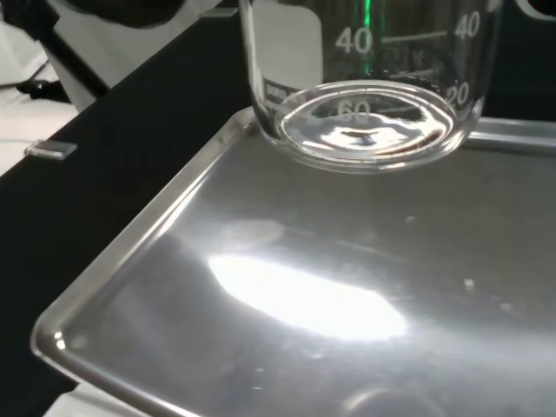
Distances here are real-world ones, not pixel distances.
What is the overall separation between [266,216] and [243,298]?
0.141ft

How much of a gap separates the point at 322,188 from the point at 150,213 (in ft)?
0.241

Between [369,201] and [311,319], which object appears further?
[369,201]

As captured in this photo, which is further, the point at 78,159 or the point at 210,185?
the point at 78,159

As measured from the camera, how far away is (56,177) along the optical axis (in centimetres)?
40.7

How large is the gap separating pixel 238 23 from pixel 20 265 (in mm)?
376

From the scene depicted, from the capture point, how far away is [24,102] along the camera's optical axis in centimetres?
204.2

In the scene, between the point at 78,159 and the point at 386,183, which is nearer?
the point at 386,183

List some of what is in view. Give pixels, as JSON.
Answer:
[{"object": "beaker", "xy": [369, 77]}]

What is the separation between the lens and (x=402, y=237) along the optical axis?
0.195 metres

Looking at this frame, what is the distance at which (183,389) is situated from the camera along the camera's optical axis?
0.538 feet

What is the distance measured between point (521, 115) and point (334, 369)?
273 mm

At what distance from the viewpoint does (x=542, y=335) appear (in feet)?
0.510

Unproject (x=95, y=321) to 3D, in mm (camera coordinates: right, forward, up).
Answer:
(-66, 190, -40)

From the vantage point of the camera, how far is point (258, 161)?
249mm

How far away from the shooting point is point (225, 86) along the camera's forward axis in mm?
479

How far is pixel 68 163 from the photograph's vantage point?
42.1cm

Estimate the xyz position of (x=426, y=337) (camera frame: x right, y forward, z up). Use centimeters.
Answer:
(4.4, 16.2, -3.9)
